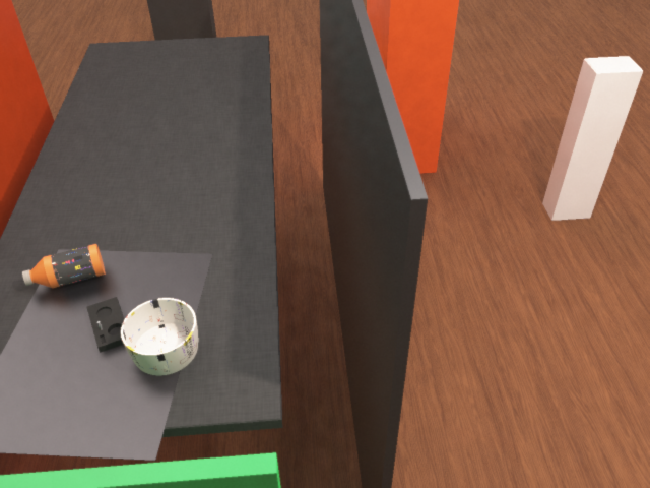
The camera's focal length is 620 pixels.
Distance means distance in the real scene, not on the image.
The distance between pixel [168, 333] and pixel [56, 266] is 27.8 cm.
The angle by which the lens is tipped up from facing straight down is 48 degrees.
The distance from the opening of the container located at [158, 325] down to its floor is 6.4 cm.
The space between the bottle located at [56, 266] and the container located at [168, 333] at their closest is 17.5 cm.
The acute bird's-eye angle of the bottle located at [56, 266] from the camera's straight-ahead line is 69 degrees.
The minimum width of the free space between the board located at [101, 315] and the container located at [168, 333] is 0.9 cm.
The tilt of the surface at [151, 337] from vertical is 90 degrees.
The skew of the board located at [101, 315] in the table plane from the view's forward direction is 25 degrees.
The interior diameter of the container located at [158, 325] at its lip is 12.6 cm.
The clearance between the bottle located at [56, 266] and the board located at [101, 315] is 7.3 cm.
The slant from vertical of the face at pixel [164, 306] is 2 degrees.
